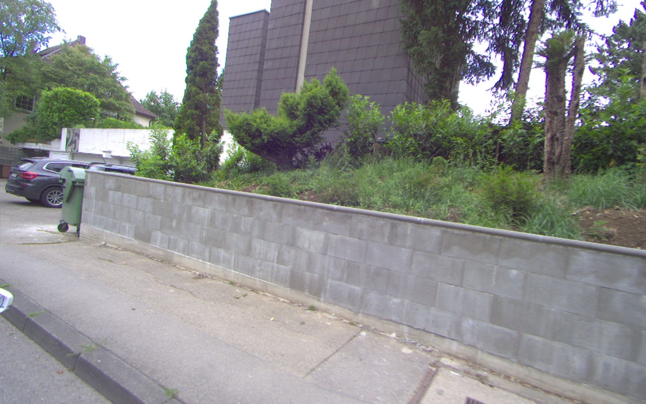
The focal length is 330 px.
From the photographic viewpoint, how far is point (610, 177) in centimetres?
445

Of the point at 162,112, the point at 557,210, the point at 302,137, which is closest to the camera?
the point at 557,210

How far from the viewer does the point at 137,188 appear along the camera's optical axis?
19.4ft

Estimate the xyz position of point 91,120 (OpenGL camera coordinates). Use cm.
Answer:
(-1443, 538, -2052)

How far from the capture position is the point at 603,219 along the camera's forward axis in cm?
395

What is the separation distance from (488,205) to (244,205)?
3.41m

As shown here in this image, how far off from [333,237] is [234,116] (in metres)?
4.49

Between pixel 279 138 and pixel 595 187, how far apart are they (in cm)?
536

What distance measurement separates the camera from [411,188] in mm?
5734

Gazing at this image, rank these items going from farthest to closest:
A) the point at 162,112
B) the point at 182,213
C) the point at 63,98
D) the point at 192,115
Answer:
the point at 162,112
the point at 63,98
the point at 192,115
the point at 182,213

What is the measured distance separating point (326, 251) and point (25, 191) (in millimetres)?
12017

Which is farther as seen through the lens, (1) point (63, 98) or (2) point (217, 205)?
(1) point (63, 98)

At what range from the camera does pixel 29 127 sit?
22446 mm

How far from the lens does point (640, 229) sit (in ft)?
12.1

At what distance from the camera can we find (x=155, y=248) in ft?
18.2

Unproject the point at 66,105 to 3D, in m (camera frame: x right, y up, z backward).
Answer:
(-15.16, 5.99, -19.54)

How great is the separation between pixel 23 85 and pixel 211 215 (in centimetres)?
3061

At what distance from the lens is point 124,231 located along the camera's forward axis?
6085 millimetres

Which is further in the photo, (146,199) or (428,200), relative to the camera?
(146,199)

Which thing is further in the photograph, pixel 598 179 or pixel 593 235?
pixel 598 179

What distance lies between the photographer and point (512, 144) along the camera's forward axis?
5.97 m

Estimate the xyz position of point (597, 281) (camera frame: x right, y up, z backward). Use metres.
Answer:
(2.16, -0.53, -2.62)

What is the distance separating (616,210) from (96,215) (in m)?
8.52
